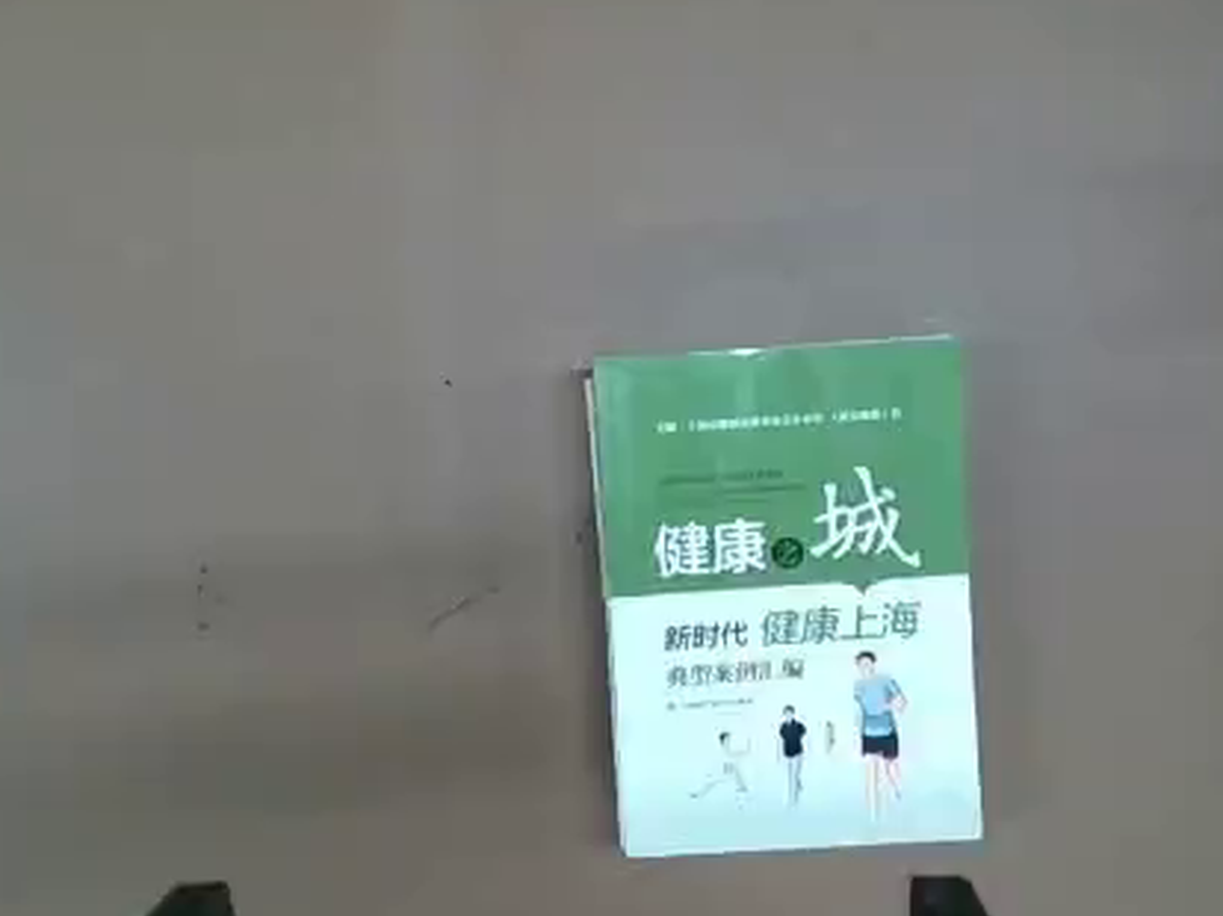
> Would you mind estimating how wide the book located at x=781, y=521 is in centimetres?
17
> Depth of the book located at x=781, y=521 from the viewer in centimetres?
54
